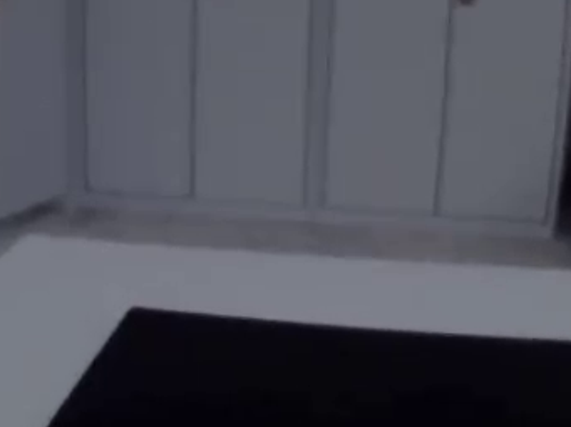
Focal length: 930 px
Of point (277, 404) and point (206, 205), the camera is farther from point (206, 205).
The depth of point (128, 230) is 3.5 m.
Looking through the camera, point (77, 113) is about 3.7 m away.
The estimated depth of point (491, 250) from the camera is 3.4 m.
